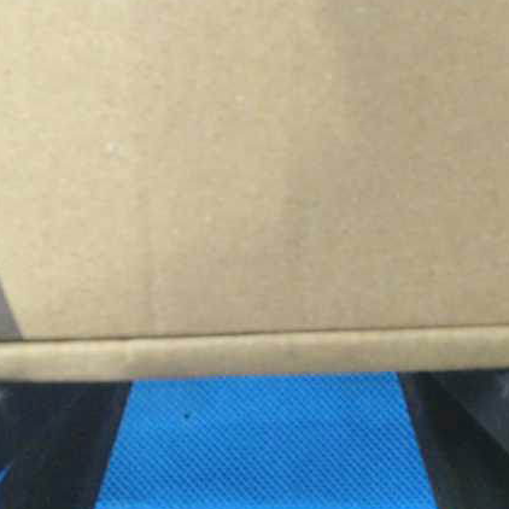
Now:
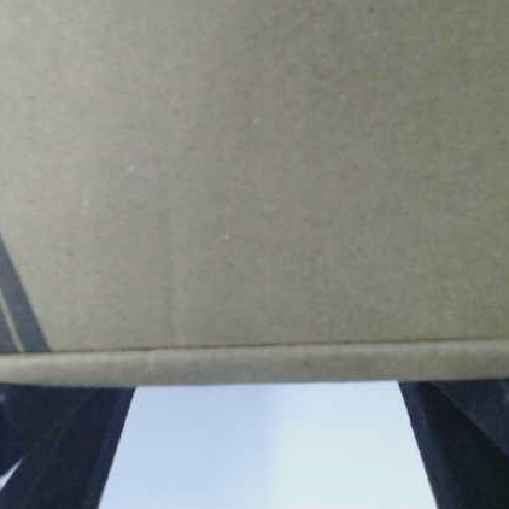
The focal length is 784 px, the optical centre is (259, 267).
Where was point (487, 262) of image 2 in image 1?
moved
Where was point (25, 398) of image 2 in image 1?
on the gripper
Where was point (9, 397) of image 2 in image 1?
on the gripper
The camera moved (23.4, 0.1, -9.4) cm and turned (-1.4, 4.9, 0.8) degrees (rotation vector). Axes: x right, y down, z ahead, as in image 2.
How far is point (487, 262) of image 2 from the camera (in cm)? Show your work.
Match in image 1: it moved, so can't triangulate
Depth by eye ~ 8.9 cm
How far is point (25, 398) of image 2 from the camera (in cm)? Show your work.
Match in image 1: it moves with the camera, so can't triangulate
Depth by eye ~ 9.4 cm
